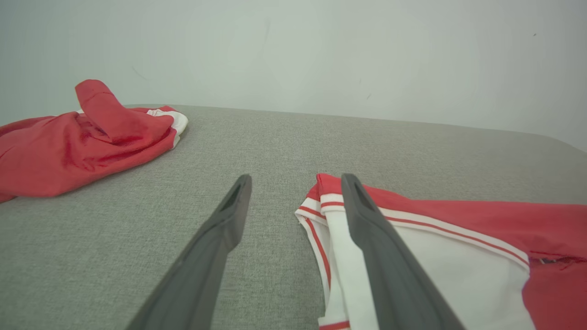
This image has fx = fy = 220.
**Question:** Is the point at (506, 90) located more distant from the camera compared to the point at (169, 30)? Answer in JSON.
**Answer:** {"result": true}

**Question:** Depth of the point at (202, 316) from the viewer (centimeters)? Round it. Answer in JSON.
**Answer:** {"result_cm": 6}

**Question:** depth from camera for the point at (185, 79)
Answer in centimeters. Round it. Answer in JSON.
**Answer:** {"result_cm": 54}

**Question:** Tell me how far into the scene the point at (59, 158) sits, measured from the camera. Answer in centimeters. Round it. Answer in JSON.
**Answer:** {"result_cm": 21}

